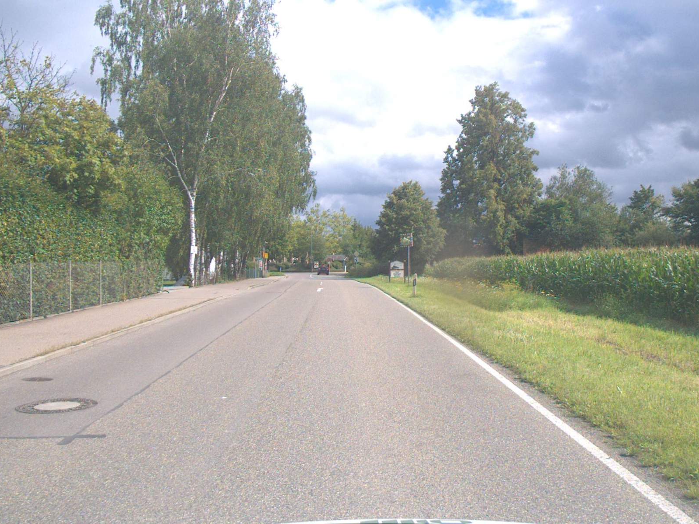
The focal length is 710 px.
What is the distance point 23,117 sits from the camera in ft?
68.9

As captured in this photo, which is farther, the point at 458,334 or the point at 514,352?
the point at 458,334

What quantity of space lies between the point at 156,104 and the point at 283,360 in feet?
90.0

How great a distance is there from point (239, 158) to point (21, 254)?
899 inches

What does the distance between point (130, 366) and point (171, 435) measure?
410cm

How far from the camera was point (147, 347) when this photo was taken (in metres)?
12.1

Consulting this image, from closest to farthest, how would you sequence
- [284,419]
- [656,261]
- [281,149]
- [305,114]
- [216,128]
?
[284,419] < [656,261] < [216,128] < [281,149] < [305,114]

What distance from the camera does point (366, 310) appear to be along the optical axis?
70.0ft

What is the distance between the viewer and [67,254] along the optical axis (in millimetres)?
18731

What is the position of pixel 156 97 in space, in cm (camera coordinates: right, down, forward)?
(-956, -778, 3532)

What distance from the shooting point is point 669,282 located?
61.7 ft

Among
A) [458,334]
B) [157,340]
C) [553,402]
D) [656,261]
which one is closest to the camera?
[553,402]

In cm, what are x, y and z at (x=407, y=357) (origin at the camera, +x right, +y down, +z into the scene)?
(91, 142, 1096)

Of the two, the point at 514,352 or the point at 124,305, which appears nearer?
the point at 514,352

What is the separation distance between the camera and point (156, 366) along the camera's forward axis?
1011 centimetres

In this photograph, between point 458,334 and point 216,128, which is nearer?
point 458,334

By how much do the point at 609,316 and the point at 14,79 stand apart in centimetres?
1799

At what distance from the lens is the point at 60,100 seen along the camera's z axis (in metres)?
19.2

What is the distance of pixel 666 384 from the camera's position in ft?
27.4

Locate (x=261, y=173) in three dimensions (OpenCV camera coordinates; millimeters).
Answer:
(-4828, -4674, 39191)

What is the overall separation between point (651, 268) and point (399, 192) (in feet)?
194

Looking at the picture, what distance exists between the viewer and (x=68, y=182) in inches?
738

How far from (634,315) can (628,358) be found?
9018 millimetres
